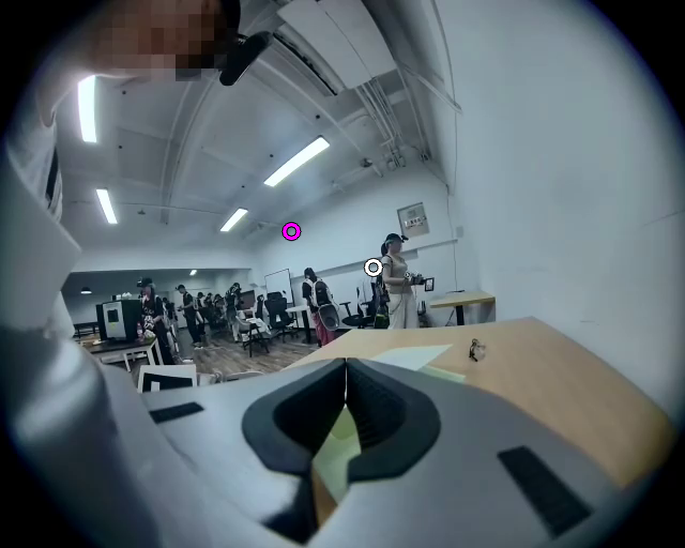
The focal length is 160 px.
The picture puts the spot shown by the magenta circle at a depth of 4.23m.
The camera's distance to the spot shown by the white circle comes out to 3.15m.
